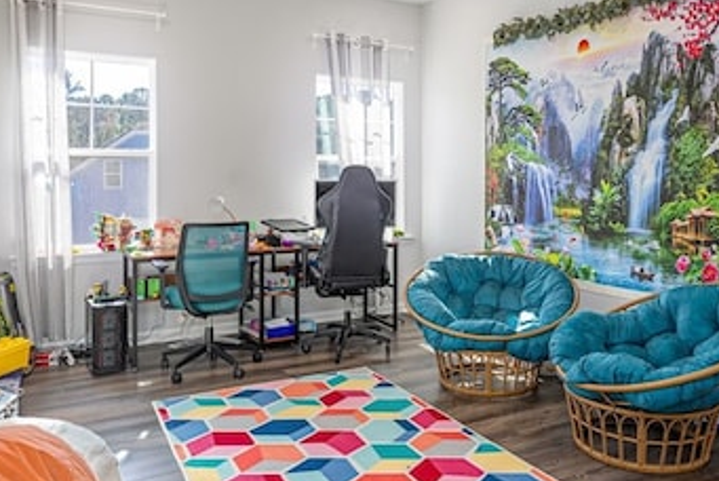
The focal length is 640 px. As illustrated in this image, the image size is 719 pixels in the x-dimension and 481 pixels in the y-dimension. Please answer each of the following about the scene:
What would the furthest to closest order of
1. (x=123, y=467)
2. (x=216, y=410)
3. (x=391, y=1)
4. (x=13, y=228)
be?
(x=391, y=1)
(x=13, y=228)
(x=216, y=410)
(x=123, y=467)

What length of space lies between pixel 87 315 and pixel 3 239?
29.3 inches

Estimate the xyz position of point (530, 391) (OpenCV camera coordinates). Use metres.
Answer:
(1.01, 0.88, 3.77)

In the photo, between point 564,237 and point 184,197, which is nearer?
point 564,237

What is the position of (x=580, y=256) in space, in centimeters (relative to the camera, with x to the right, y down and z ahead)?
(146, 10, 409)

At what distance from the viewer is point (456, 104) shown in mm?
5346

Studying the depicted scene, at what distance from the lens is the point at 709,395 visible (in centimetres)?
261

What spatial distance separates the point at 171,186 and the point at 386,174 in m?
1.81

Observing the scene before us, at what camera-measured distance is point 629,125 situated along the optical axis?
364 centimetres

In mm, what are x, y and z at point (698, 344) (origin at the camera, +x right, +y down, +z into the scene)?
(1647, 503, 2998)

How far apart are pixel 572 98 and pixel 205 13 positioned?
9.50 feet

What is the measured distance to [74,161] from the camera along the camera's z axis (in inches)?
190

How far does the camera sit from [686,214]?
3.32m

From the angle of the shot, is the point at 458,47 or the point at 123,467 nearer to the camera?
the point at 123,467

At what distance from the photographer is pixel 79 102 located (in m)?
4.80

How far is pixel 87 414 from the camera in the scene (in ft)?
12.1

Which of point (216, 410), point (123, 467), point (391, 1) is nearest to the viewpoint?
point (123, 467)

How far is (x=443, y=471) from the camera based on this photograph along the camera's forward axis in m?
2.83

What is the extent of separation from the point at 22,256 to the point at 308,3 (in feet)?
9.45

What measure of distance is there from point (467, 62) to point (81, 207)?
3181mm

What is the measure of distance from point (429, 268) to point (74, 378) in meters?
2.33

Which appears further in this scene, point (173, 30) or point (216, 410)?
point (173, 30)

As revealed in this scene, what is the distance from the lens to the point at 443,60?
5491 mm
